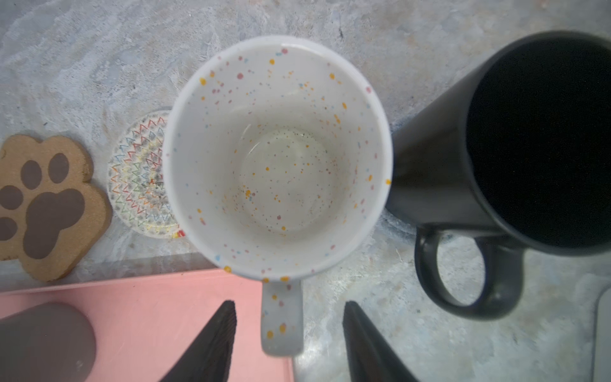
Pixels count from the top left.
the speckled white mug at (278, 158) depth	17.3 cm
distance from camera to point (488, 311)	10.0 cm
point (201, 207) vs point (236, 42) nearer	point (201, 207)
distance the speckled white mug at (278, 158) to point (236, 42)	11.4 cm
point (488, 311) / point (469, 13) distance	22.7 cm
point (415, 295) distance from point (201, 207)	18.3 cm
